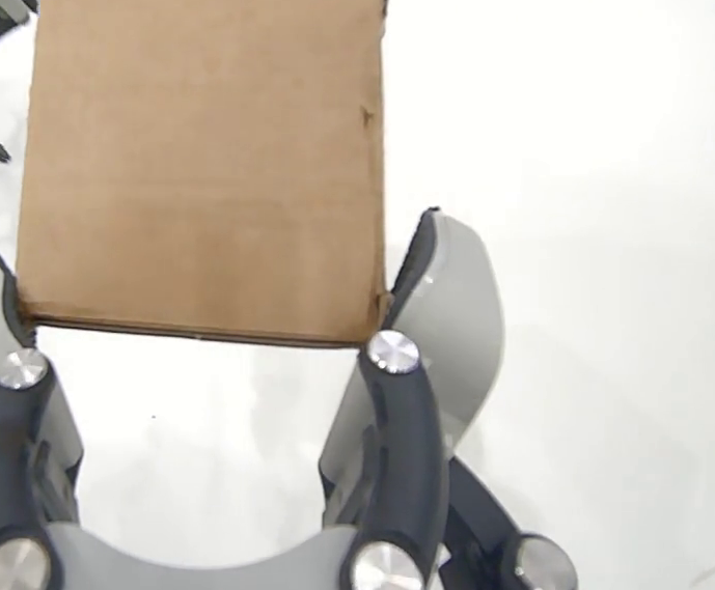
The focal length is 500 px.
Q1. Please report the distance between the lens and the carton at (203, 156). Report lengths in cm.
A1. 9.6 cm

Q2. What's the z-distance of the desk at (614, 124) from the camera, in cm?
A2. 28.6 cm

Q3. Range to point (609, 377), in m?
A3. 0.259 m

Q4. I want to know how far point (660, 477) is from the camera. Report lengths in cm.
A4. 24.6 cm

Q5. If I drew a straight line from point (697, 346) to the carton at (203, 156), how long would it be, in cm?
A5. 24.5 cm

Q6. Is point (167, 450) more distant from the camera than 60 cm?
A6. no

